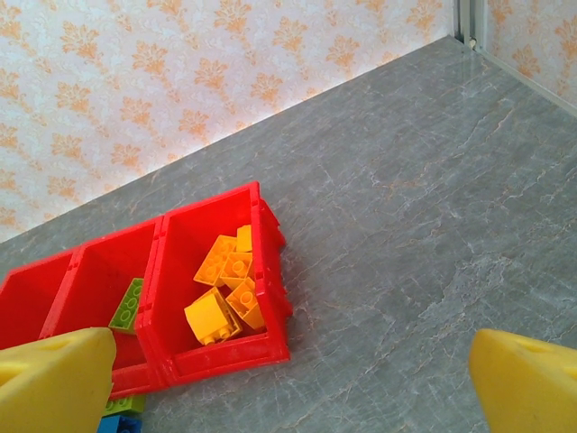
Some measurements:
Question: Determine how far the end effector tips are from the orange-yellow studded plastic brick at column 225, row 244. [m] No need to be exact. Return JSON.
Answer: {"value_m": 0.33}

